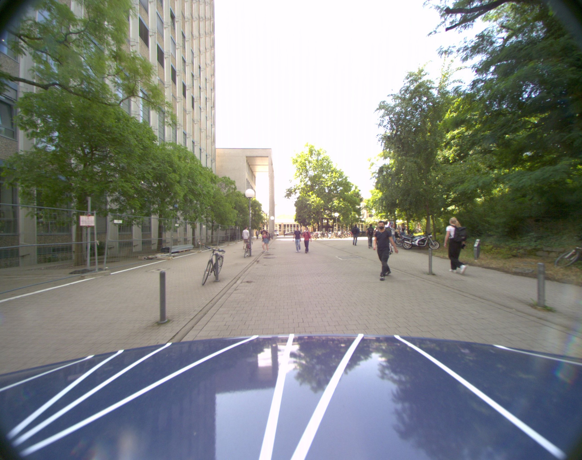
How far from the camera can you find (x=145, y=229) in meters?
21.6

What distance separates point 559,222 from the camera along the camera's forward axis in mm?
8000

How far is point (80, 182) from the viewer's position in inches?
330

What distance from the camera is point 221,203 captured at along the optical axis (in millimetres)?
18697

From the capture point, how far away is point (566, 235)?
7.03m

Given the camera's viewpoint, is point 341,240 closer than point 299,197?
Yes

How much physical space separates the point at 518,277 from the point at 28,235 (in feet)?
70.3

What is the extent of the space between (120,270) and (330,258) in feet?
31.3

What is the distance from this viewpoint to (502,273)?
263 inches

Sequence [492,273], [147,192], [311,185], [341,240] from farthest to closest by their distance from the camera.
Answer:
[311,185] > [341,240] > [147,192] > [492,273]

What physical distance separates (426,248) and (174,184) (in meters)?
15.2

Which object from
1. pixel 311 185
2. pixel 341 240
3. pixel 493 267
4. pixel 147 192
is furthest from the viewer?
pixel 311 185

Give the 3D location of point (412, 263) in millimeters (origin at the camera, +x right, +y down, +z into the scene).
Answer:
(5369, 1368, 9116)

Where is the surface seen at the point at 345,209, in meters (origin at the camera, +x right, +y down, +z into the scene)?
(10.44, -4.44, 39.97)

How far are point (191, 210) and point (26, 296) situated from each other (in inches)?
366

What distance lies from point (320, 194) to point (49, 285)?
122ft

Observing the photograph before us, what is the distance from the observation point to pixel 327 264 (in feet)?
31.6

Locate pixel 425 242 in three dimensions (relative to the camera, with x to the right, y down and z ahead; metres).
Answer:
(8.17, 0.61, 12.56)

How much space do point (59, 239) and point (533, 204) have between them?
25.1 meters

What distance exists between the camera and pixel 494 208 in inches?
417

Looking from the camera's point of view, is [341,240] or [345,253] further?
[341,240]

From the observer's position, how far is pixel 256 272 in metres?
8.28

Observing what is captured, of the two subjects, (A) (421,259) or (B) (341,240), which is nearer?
(A) (421,259)
